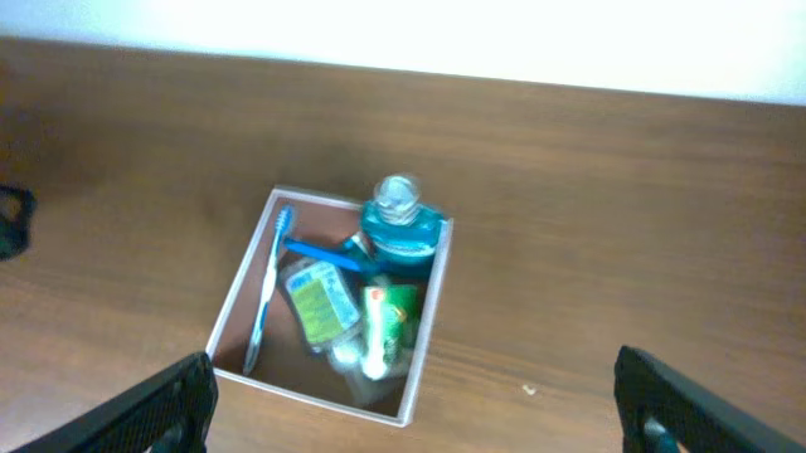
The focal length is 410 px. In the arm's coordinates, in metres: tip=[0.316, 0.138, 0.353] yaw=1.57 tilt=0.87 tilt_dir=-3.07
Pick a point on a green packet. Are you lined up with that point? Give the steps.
Green packet: pixel (391, 301)
Going straight down, the gripper lands at: (429, 408)
Gap right in the image ≈ -0.035 m
Gap up in the image ≈ 0.097 m
Image right, in the arm's axes = (cos(yaw), sin(yaw)) = (cos(1.57), sin(1.57)) = (0.001, 1.000)
Image up, in the arm's axes = (-sin(yaw), cos(yaw)) = (-1.000, 0.001)
Move = gap right * image right + gap up * image up = -0.035 * (0.001, 1.000) + 0.097 * (-1.000, 0.001) = (-0.097, -0.035) m
New position = tip + move = (0.316, 0.138) + (-0.097, -0.035) = (0.219, 0.103) m
Distance to move = sqrt((-0.097)^2 + (-0.035)^2) = 0.103 m
Lined up (within 0.02 m)? 0.103 >= 0.02, so no
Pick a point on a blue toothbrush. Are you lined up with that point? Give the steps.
Blue toothbrush: pixel (283, 222)
Going straight down, the gripper lands at: (429, 408)
Gap right in the image ≈ -0.154 m
Gap up in the image ≈ 0.185 m
Image right, in the arm's axes = (cos(yaw), sin(yaw)) = (cos(1.57), sin(1.57)) = (0.001, 1.000)
Image up, in the arm's axes = (-sin(yaw), cos(yaw)) = (-1.000, 0.001)
Move = gap right * image right + gap up * image up = -0.154 * (0.001, 1.000) + 0.185 * (-1.000, 0.001) = (-0.185, -0.154) m
New position = tip + move = (0.316, 0.138) + (-0.185, -0.154) = (0.131, -0.016) m
Distance to move = sqrt((-0.185)^2 + (-0.154)^2) = 0.241 m
Lined up (within 0.02 m)? 0.241 >= 0.02, so no
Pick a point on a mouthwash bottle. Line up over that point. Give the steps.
Mouthwash bottle: pixel (401, 224)
Going straight down, the gripper lands at: (429, 408)
Gap right in the image ≈ -0.018 m
Gap up in the image ≈ 0.143 m
Image right, in the arm's axes = (cos(yaw), sin(yaw)) = (cos(1.57), sin(1.57)) = (0.001, 1.000)
Image up, in the arm's axes = (-sin(yaw), cos(yaw)) = (-1.000, 0.001)
Move = gap right * image right + gap up * image up = -0.018 * (0.001, 1.000) + 0.143 * (-1.000, 0.001) = (-0.143, -0.018) m
New position = tip + move = (0.316, 0.138) + (-0.143, -0.018) = (0.173, 0.120) m
Distance to move = sqrt((-0.143)^2 + (-0.018)^2) = 0.144 m
Lined up before the move (within 0.02 m)? 0.144 >= 0.02, so no
